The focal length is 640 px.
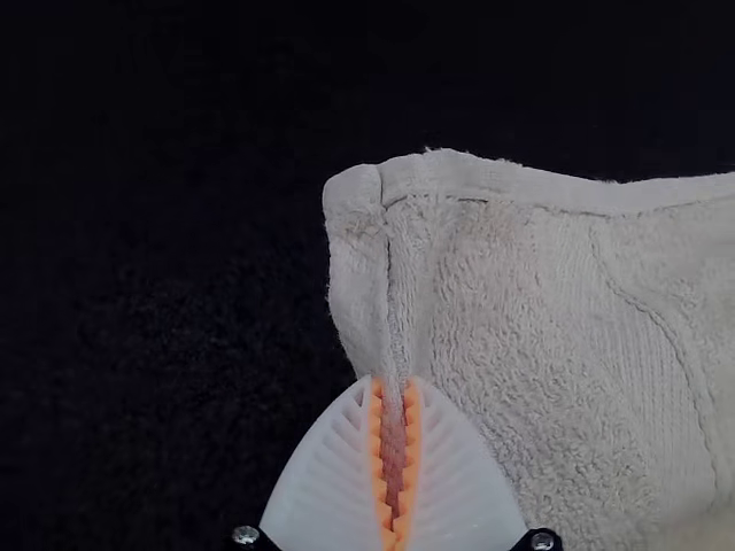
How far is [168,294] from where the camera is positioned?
199 mm

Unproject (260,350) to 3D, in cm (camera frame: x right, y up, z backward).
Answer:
(-4.5, -2.0, -19.6)

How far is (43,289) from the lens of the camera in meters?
0.190

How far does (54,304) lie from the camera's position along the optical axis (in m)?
0.189

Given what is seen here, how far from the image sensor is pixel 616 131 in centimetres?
27.8

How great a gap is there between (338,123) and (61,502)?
17.9 cm

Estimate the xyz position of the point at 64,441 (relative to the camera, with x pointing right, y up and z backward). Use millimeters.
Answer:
(-106, -49, -168)

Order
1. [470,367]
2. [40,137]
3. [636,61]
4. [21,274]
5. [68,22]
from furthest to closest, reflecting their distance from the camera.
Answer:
[636,61], [68,22], [40,137], [21,274], [470,367]

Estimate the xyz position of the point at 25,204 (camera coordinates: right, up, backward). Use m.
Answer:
(-0.147, 0.032, -0.205)

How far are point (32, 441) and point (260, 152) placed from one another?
13.9cm

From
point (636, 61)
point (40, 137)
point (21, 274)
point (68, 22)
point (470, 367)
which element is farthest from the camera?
point (636, 61)

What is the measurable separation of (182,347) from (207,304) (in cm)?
1.7

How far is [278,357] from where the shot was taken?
19.6 cm

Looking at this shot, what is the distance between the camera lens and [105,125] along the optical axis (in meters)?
0.229

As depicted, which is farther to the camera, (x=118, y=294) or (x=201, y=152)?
(x=201, y=152)

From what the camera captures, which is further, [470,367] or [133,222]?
[133,222]

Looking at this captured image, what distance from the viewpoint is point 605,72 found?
11.85 inches

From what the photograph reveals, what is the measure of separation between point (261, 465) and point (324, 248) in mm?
80

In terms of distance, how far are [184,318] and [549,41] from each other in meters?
0.231

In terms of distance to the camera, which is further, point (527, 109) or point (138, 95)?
point (527, 109)

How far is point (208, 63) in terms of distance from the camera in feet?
0.834

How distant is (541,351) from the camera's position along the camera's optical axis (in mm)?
163

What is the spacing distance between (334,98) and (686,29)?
26.0 centimetres
